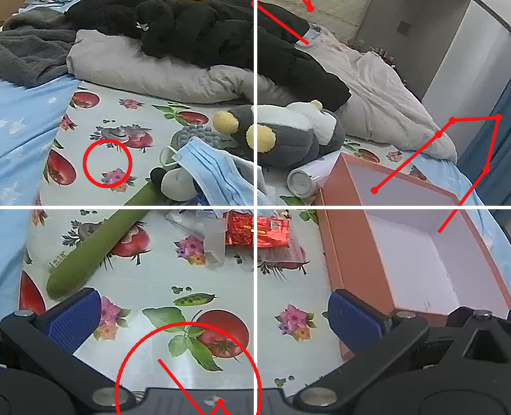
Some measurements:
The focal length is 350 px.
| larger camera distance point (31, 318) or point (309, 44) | Point (309, 44). |
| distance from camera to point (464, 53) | 1.84 metres. |
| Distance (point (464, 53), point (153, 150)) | 2.17 metres. |
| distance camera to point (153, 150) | 0.65 metres. |
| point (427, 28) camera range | 1.98 metres. |
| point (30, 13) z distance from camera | 0.86 metres. |
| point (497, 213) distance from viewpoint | 2.24 metres. |
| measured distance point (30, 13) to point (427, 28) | 2.30 metres. |
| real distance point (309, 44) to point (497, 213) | 2.02 metres. |
